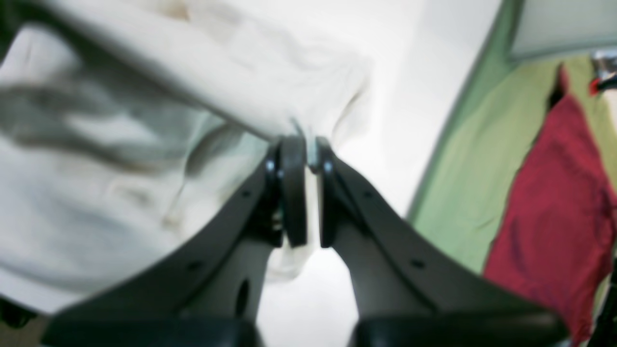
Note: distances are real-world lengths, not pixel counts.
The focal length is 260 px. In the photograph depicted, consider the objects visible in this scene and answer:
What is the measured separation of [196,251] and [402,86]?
0.910 feet

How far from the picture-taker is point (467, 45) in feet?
1.076

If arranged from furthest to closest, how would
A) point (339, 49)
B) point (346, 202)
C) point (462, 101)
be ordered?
1. point (462, 101)
2. point (339, 49)
3. point (346, 202)

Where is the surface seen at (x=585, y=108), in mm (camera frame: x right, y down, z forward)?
(550, -131, 517)

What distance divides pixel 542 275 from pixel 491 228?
24.7 cm

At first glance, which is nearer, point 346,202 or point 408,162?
point 346,202

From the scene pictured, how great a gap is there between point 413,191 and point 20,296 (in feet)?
1.095

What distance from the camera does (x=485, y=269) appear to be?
0.401 metres

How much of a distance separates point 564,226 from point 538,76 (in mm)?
336

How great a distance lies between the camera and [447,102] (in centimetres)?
31.9

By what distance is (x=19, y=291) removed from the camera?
0.492 feet

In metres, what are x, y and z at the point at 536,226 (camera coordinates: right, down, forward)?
(0.411, 0.096, 0.475)

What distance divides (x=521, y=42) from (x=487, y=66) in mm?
65

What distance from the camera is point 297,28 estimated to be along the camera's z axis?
21.9 centimetres

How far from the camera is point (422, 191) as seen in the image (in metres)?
0.313

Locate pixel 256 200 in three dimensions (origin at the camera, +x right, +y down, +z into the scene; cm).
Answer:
(-1.7, 0.8, 8.2)

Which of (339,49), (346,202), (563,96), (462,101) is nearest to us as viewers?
(346,202)

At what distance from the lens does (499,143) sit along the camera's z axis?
0.383m

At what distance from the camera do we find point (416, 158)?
303 mm

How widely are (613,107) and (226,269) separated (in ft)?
3.019

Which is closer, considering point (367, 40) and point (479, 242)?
point (367, 40)

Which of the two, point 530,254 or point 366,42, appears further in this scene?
point 530,254

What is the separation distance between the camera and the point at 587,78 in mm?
514
